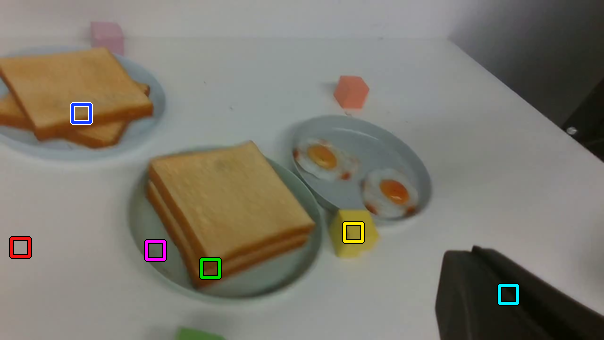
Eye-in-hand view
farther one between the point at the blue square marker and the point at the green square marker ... point at the blue square marker
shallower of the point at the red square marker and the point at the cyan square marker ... point at the cyan square marker
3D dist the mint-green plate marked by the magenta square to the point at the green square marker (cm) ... 6.3
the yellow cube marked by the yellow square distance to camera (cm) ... 41.7
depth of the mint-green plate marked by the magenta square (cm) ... 36.8
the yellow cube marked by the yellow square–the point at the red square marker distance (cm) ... 28.3
